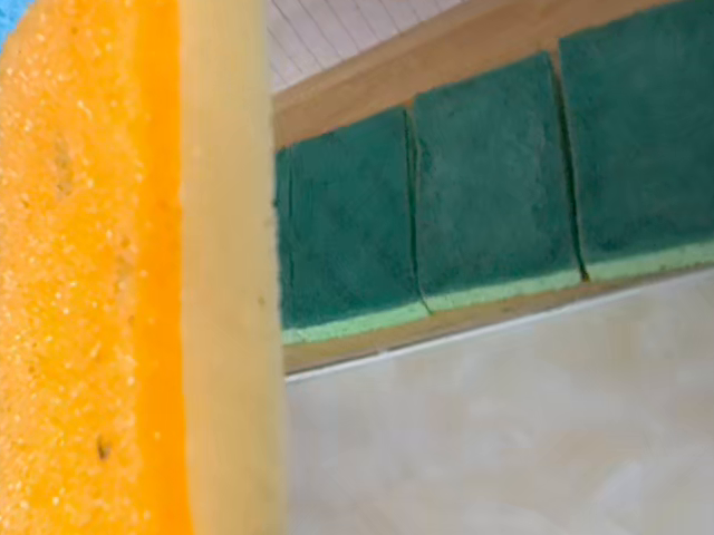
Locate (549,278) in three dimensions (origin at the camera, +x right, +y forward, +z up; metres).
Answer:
(0.079, 0.364, -0.005)

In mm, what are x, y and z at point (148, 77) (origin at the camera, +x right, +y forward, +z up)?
(-26, 91, 22)

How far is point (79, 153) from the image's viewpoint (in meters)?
0.103

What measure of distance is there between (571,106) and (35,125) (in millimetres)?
310

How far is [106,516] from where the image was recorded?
89 millimetres

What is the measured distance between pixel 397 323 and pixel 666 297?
11.7 cm

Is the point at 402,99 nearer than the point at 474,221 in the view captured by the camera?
No

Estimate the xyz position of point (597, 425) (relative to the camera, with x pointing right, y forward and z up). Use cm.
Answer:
(9.8, 36.0, -6.4)

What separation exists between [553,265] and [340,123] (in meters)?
0.172

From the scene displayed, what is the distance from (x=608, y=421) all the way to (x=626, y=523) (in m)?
0.040

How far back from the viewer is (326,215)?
426 millimetres

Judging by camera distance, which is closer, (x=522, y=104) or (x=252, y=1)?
(x=252, y=1)

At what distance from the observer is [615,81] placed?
1.256ft

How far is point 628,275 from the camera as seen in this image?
0.372m

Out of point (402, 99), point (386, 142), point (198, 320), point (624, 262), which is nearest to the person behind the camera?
point (198, 320)

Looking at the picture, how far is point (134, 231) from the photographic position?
0.290ft

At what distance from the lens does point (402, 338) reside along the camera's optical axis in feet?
1.329

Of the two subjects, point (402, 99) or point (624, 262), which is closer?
point (624, 262)

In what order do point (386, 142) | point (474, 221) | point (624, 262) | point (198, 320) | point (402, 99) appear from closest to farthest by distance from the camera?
point (198, 320)
point (624, 262)
point (474, 221)
point (386, 142)
point (402, 99)

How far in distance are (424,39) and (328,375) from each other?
0.198 meters

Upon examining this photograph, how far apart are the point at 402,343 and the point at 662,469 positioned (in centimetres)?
12.4

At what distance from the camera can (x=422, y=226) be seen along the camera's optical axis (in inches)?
15.66

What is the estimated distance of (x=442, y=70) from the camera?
1.507 feet
